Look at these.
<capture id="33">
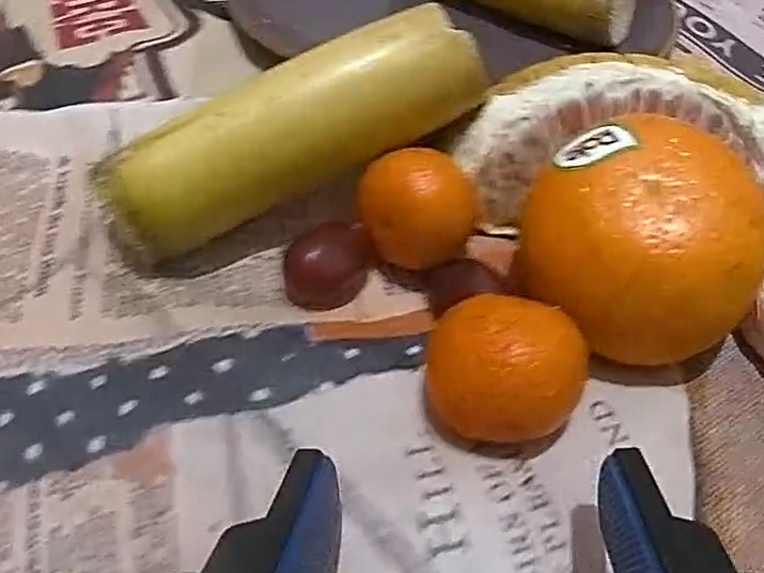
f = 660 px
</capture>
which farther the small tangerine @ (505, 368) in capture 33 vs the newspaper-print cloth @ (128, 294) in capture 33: the newspaper-print cloth
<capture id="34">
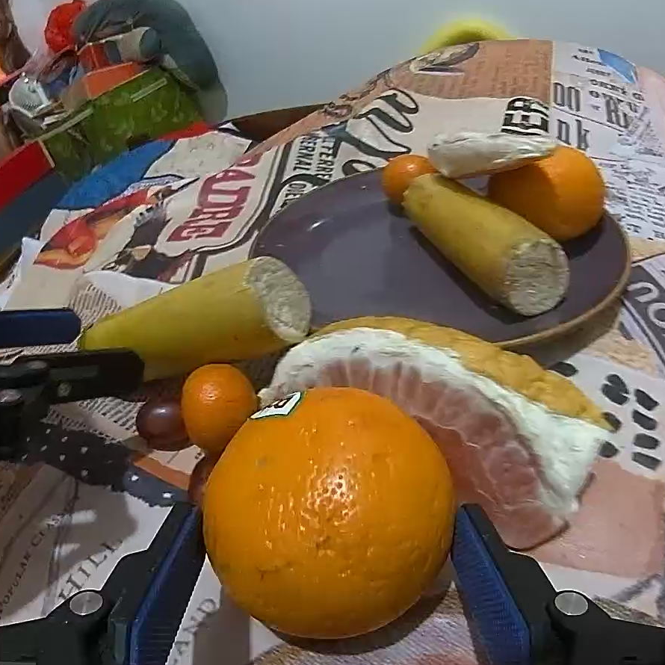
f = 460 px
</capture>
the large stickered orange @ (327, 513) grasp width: 6.0 cm
